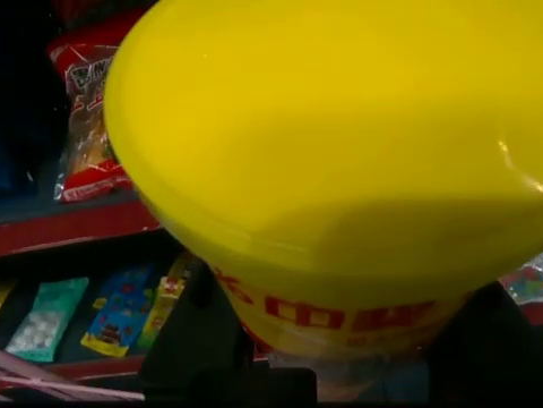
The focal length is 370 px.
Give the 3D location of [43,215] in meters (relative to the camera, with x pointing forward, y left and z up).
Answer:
(0.506, 0.295, -0.016)

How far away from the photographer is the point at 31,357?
2.744ft

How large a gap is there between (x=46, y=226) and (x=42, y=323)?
527 mm

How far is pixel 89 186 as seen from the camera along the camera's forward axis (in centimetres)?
49.9

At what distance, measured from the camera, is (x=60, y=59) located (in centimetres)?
55.5

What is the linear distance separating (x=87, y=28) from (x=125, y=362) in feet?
2.074

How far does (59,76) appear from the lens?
55.7 centimetres

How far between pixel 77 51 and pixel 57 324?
63.9 cm

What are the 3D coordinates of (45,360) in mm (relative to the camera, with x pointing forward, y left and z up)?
(830, 484, -340)

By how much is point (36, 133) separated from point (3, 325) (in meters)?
0.584

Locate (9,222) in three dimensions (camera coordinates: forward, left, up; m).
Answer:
(0.519, 0.346, -0.025)

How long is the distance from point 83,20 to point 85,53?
0.289 feet

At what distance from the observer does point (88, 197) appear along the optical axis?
1.651ft

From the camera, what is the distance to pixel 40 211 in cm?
51.7

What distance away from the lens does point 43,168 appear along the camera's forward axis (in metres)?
0.605

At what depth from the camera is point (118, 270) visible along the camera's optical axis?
967mm

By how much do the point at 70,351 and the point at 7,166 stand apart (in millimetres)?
486

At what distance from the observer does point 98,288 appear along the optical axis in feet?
3.131
